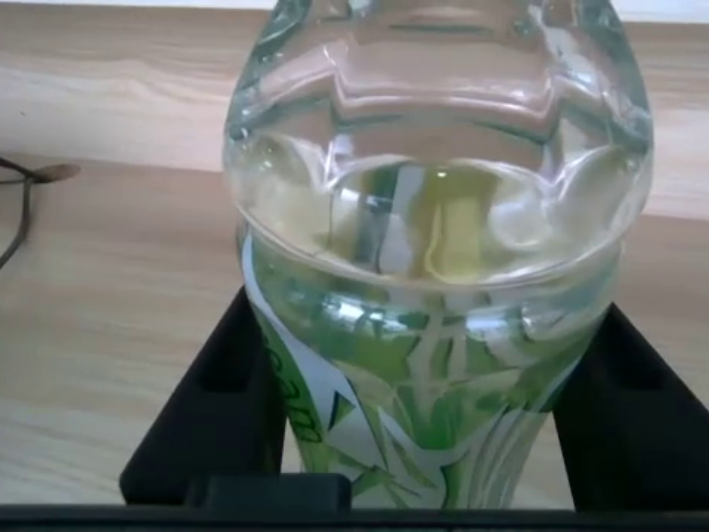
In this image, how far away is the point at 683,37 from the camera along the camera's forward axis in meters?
0.298

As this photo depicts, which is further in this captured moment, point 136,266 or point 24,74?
point 24,74

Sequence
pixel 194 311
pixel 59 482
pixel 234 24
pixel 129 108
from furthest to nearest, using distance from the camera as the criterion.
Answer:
pixel 129 108, pixel 234 24, pixel 194 311, pixel 59 482

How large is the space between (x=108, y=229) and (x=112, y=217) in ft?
0.065

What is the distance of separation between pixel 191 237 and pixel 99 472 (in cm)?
19.6

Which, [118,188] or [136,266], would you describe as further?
[118,188]

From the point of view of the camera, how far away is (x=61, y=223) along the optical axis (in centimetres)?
40.2

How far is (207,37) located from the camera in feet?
1.333

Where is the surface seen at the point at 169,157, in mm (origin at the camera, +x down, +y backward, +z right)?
(-106, -481, -180)

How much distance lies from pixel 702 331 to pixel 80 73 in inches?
21.34

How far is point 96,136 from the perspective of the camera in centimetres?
49.5

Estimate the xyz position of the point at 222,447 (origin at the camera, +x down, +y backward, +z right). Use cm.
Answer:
(2.6, -7.2, -1.9)

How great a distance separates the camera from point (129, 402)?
24.7cm

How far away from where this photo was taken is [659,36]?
0.301 m

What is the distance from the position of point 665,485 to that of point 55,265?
384 millimetres

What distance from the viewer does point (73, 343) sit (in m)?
0.283

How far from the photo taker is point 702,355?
0.842ft
